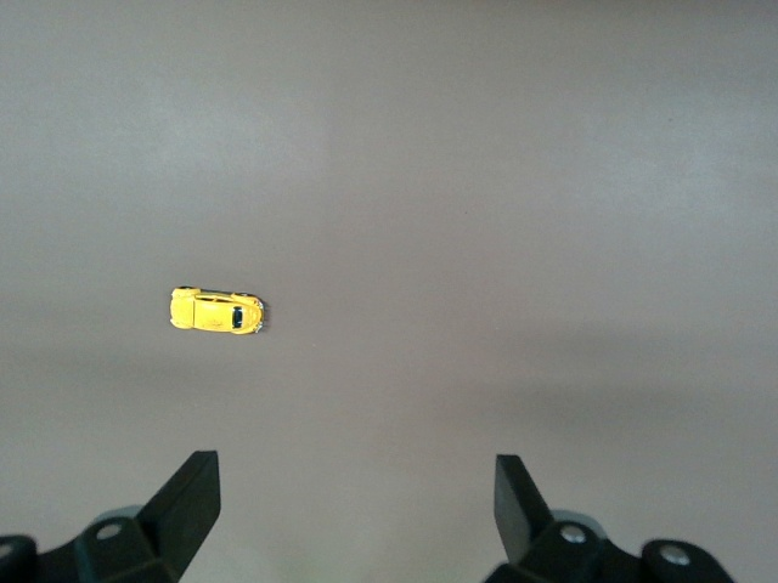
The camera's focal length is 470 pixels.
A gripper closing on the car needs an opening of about 4 cm.
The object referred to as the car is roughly 11 cm long.
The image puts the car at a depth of 53 cm.
